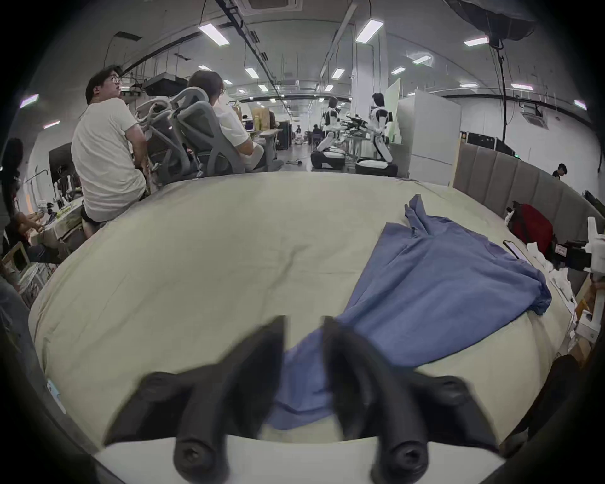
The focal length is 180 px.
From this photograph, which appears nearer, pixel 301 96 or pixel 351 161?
pixel 351 161

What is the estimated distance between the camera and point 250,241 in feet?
1.159

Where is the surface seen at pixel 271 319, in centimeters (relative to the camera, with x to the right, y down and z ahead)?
(-3.9, 9.5, 20.7)

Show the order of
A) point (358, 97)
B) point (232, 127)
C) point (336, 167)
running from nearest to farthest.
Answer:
point (232, 127), point (336, 167), point (358, 97)

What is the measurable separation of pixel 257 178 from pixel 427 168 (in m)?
3.108

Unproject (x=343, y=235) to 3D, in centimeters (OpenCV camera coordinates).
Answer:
(8.7, -1.5, 37.7)

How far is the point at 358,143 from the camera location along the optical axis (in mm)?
3425

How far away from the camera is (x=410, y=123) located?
2301 millimetres

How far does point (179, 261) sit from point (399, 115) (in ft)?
13.485

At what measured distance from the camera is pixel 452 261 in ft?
0.938

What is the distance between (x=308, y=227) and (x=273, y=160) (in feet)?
3.429

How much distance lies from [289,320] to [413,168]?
3361 mm

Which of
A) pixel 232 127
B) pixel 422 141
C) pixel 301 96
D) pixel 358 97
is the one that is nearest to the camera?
pixel 232 127

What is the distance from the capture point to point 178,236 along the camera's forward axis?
368 millimetres

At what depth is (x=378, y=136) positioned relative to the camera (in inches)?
95.57

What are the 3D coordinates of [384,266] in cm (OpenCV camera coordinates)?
(13.7, 4.0, 27.9)

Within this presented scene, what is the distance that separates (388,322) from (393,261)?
12.3cm

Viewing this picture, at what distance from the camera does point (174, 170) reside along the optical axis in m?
1.016

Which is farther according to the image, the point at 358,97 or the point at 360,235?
the point at 358,97

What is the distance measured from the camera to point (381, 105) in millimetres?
2163

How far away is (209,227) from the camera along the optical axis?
40.1 centimetres

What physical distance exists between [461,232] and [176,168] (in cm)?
158.9
